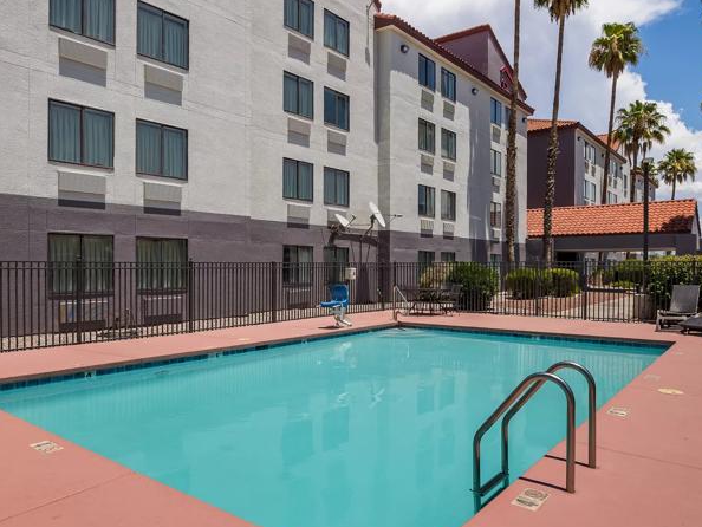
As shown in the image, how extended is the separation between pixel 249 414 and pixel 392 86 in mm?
20316

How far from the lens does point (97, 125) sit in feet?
49.5

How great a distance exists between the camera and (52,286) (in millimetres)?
14092

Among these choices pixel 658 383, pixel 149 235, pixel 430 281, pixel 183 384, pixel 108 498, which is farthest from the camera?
pixel 430 281

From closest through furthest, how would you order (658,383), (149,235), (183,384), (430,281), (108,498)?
(108,498)
(658,383)
(183,384)
(149,235)
(430,281)

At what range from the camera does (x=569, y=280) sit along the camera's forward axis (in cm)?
2510

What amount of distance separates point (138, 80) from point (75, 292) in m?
6.33

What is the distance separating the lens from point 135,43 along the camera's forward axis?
51.8ft

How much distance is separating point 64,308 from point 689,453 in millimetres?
13863

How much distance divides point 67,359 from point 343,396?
17.7 feet

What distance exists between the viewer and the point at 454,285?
801 inches

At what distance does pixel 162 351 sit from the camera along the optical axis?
11659 mm

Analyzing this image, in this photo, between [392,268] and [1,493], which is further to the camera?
[392,268]

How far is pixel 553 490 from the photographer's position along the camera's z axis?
174 inches

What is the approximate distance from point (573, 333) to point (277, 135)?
12376mm

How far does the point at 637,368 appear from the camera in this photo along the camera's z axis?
11.7 meters

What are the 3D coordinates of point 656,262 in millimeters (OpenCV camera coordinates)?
(9069, -21, 16555)

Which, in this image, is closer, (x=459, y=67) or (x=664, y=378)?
(x=664, y=378)

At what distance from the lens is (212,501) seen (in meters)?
5.47

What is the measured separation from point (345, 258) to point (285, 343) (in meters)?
10.3

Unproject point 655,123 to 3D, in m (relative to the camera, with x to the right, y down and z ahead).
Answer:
(26.35, -12.16, 48.28)

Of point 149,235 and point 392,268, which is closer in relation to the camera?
point 149,235

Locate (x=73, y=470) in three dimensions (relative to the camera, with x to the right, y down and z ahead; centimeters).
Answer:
(-246, 184, 485)
